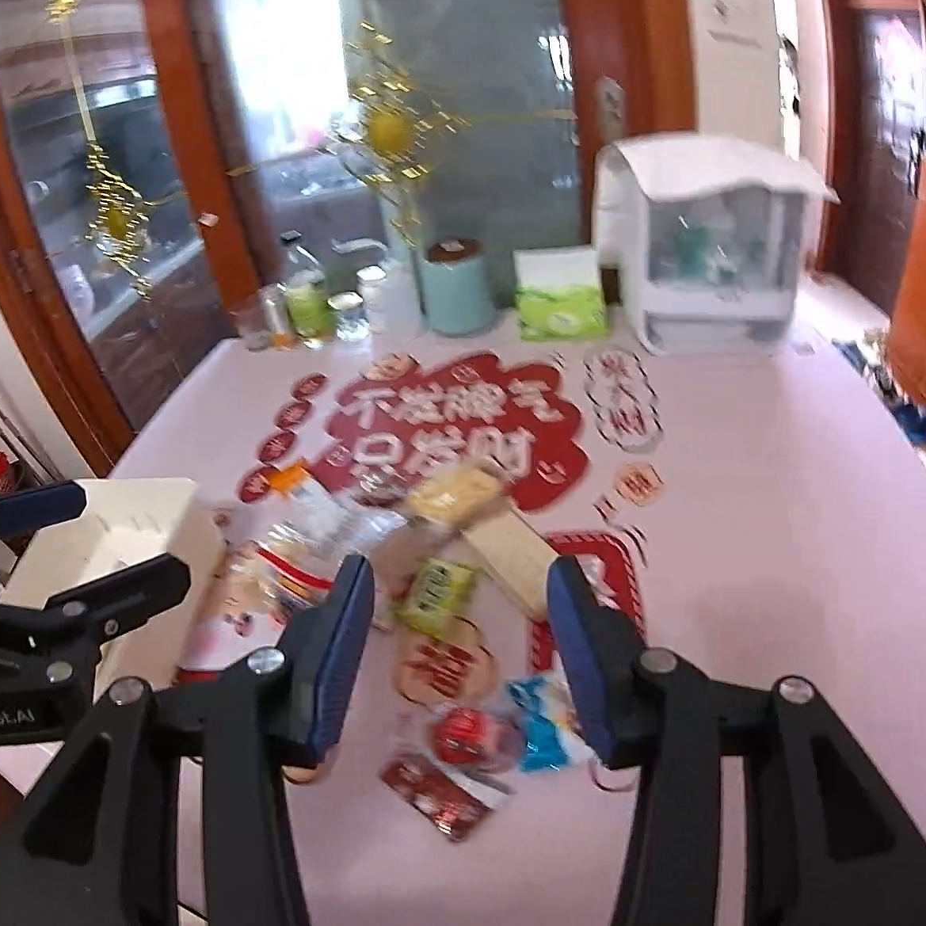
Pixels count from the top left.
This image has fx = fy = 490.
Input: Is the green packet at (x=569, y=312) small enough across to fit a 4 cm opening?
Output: No.
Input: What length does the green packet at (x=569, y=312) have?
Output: Approximately 12.7 cm.
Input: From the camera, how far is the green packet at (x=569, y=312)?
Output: Approximately 66.8 cm.
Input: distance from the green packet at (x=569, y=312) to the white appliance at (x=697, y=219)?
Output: Approximately 23.0 cm.
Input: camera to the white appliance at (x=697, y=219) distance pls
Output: Approximately 51.4 cm.
